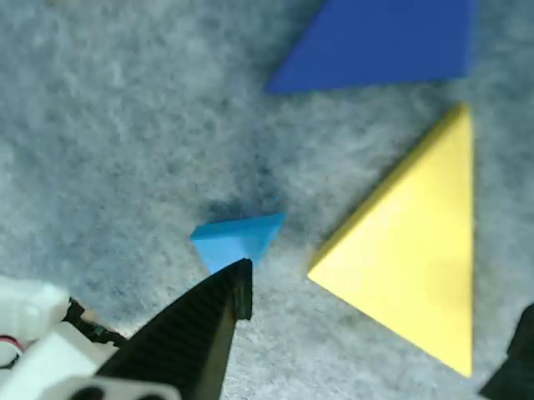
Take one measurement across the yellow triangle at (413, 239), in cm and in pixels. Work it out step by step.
Real size ≈ 4.1 cm
Endpoints: (329, 239), (473, 240)
Apparent size = sqrt((473 - 329)^2 + (240 - 239)^2) = 144 px
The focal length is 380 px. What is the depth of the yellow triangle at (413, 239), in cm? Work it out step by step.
Distance from the camera = focal length * real size / apparent size = 380 * 4.1 / 144 = 10.8 cm
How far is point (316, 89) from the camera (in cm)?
9.9
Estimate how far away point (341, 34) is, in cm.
8.2
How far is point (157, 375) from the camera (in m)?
0.078
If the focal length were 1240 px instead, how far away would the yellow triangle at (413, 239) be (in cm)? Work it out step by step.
Distance from the camera = focal length * real size / apparent size = 1240 * 4.1 / 144 = 35.3 cm
